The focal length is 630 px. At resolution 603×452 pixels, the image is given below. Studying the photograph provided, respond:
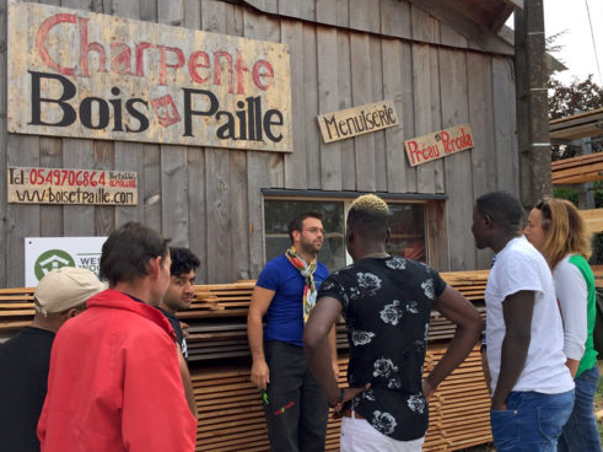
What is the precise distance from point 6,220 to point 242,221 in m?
1.98

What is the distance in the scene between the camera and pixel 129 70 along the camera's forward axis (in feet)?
17.7

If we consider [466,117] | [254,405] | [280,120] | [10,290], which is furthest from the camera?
[466,117]

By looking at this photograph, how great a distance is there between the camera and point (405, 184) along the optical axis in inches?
265

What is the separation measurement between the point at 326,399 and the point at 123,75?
317 centimetres

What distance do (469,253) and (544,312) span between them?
4.04 metres

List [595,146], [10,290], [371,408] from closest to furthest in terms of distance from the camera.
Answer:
[371,408], [10,290], [595,146]

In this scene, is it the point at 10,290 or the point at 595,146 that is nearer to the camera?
the point at 10,290

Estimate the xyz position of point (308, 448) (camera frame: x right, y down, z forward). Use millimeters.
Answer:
(54, 1631, 4544)

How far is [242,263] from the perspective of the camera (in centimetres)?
575

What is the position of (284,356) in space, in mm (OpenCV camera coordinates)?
(-123, 936, 4460)

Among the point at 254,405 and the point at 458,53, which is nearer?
the point at 254,405

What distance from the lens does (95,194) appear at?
17.0 feet

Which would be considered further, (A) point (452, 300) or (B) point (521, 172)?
(B) point (521, 172)

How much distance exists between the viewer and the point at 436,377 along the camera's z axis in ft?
10.0

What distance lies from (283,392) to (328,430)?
30.9 inches

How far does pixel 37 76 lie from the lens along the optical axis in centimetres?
503

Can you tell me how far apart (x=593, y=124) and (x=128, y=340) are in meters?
17.3

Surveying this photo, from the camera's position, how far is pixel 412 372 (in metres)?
2.73

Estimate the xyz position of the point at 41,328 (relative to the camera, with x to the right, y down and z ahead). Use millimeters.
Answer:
(-1090, 429, 2618)

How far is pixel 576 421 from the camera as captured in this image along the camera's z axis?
344cm

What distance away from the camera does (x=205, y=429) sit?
458 centimetres

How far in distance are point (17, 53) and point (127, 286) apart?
368cm
